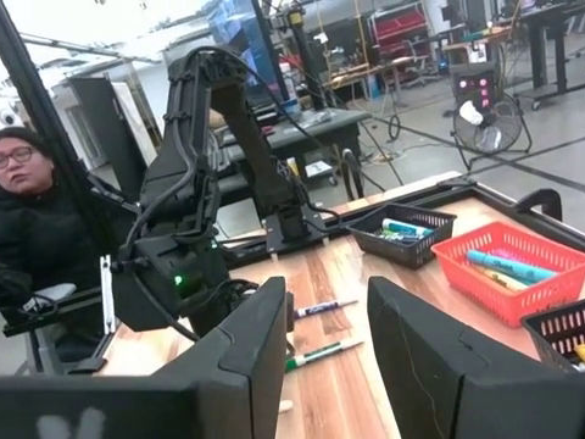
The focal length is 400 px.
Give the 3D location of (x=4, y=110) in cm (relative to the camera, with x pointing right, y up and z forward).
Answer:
(-271.3, 102.6, 366.0)

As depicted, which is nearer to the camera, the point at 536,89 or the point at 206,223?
the point at 206,223

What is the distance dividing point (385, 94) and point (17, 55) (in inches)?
176.35

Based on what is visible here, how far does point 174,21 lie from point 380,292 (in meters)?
4.686

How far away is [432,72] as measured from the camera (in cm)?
437.5

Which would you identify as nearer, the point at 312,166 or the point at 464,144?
the point at 464,144

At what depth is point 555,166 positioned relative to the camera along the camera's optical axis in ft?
9.226

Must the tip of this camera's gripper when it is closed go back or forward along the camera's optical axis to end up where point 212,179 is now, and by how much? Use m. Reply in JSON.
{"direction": "forward", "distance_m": 0.300}

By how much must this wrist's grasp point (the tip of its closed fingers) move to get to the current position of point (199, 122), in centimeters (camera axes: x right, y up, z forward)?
(-11.4, 12.7, 33.2)

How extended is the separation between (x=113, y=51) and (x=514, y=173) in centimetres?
401.8

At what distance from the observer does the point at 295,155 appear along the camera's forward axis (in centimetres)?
122.7

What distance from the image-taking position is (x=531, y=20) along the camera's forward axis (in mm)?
3815

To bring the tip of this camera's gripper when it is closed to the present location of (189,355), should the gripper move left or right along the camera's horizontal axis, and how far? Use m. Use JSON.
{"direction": "left", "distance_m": 0.026}

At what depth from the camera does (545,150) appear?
312.5cm

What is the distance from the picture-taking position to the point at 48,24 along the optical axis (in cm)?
395.8

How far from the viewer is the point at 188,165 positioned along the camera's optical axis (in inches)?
15.86

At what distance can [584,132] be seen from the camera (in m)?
3.222

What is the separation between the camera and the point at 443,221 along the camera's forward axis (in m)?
0.640

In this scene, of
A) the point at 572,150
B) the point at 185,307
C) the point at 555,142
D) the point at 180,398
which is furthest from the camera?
the point at 555,142

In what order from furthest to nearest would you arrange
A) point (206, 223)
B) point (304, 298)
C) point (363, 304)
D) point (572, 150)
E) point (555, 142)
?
point (555, 142)
point (572, 150)
point (304, 298)
point (363, 304)
point (206, 223)

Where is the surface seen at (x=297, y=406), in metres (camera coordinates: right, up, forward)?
(0.006, -0.205, 0.430)

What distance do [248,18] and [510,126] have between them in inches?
113.67

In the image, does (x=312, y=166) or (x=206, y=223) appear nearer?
(x=206, y=223)

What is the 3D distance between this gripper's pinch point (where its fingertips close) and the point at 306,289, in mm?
549

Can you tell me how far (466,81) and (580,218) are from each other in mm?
2064

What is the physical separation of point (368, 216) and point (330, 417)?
1.314ft

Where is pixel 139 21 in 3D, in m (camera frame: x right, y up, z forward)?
(-1.599, 2.069, 4.094)
